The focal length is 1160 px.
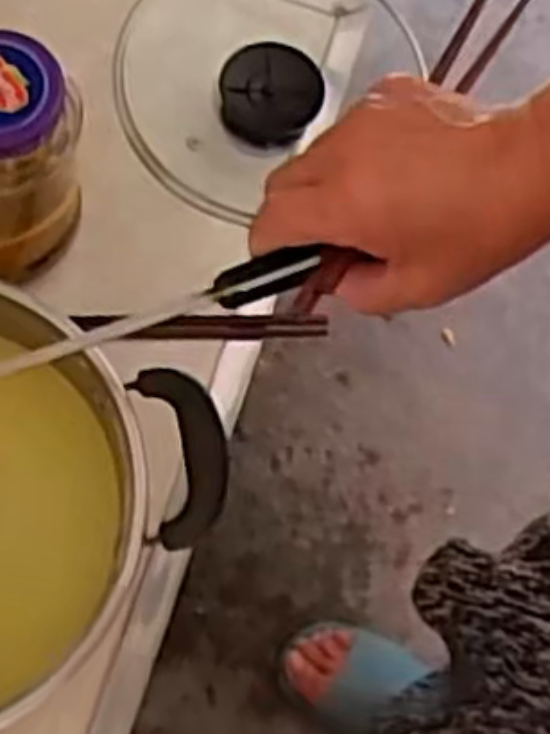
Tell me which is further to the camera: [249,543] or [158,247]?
[249,543]

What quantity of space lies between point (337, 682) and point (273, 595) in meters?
0.132

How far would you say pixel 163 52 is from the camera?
80.0 centimetres

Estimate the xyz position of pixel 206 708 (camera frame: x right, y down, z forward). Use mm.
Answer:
(-68, 325, 1169)

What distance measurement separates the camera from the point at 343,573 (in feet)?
4.083

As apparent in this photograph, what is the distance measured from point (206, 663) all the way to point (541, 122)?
2.791 feet

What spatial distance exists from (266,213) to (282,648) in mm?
801

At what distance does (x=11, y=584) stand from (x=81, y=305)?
205 millimetres

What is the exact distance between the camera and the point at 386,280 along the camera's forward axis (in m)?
0.465

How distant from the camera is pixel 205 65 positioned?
2.617 feet

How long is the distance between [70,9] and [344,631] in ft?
2.182

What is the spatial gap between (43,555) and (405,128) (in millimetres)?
332

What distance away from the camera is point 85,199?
2.441 feet

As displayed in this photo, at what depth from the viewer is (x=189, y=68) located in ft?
2.615

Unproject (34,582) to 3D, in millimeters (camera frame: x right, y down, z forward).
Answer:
(-132, 117, 647)

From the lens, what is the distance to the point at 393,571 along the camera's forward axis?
4.099 ft

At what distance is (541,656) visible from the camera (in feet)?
2.046

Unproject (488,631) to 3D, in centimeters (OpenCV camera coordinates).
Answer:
(12.3, 15.2, 72.3)

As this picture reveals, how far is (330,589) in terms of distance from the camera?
1239 millimetres
